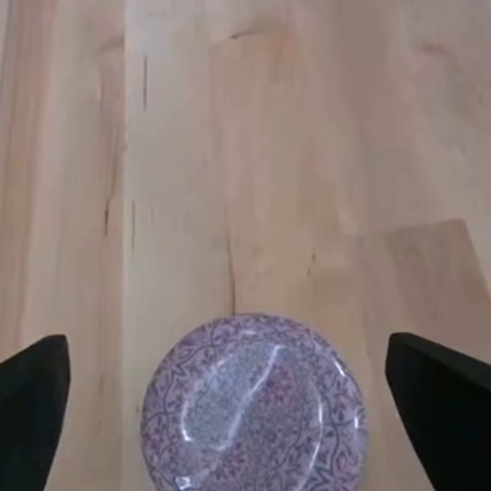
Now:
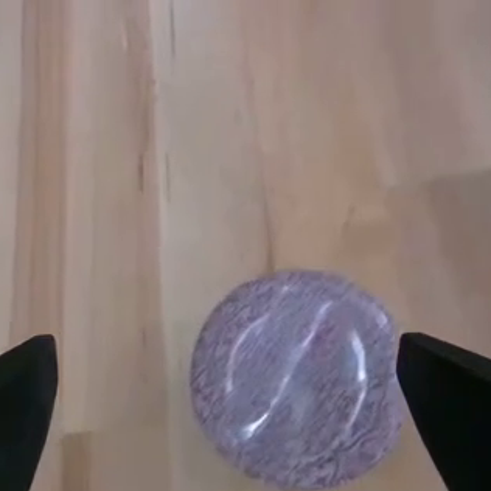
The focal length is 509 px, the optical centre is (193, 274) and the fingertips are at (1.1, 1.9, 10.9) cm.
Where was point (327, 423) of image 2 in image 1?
[278, 474]
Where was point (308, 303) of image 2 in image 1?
[263, 347]
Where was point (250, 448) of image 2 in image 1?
out of view
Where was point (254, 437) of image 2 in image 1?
[202, 488]
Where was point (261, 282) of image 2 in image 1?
[218, 324]
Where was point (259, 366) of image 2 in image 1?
[211, 412]
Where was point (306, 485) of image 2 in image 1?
out of view
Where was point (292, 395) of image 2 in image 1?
[244, 443]
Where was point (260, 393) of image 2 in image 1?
[211, 441]
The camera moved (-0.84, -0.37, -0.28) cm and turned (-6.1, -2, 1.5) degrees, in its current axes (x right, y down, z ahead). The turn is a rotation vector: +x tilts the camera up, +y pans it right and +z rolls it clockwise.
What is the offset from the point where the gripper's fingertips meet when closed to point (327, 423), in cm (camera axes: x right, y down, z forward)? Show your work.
In image 1: (278, 474)
Lens distortion: small
With the camera's turn undone = (278, 474) rotated by (6.1, 2, -1.5) degrees = (297, 412)
Shift in x = 297 - 327 = -30 px
Pixels from centre = 297 - 193 = 104 px
Depth = (focal length * move right - pixels from centre * move ahead) / shift = (509 * (-0.84) - 104 * (-0.28)) / (-30) = (-427.56 - (-29.12)) / (-30) = -398.44 / (-30) = 13.3 cm
Right of the camera = (x - centre x) * depth / focal length = (327 - 193) * 13.3 / 509 = 3.5 cm
Down from the camera = (y - centre y) * depth / focal length = (423 - 274) * 13.3 / 509 = 3.9 cm
From the fingertips = (right, down, depth) - fingertips = (3.5, 3.9, 13.3) - (1.1, 1.9, 10.9) = (2.4, 2.0, 2.4) cm
If I closed now, would that point be between the fingertips? no
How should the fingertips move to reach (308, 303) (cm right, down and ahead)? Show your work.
In image 1: (263, 347)
Lens distortion: small
With the camera's turn undone = (263, 347) rotated by (6.1, 2, -1.5) degrees = (282, 290)
Shift in x = 282 - 308 = -26 px
Pixels from centre = 282 - 193 = 89 px
Depth = (focal length * move right - pixels from centre * move ahead) / shift = (509 * (-0.84) - 89 * (-0.28)) / (-26) = (-427.56 - (-24.92)) / (-26) = -402.64 / (-26) = 15.5 cm
Right of the camera = (x - centre x) * depth / focal length = (308 - 193) * 15.5 / 509 = 3.5 cm
Down from the camera = (y - centre y) * depth / focal length = (303 - 274) * 15.5 / 509 = 0.9 cm
From the fingertips = (right, down, depth) - fingertips = (3.5, 0.9, 15.5) - (1.1, 1.9, 10.9) = (2.4, -1.0, 4.6) cm
If I closed now, would that point be between the fingertips? no
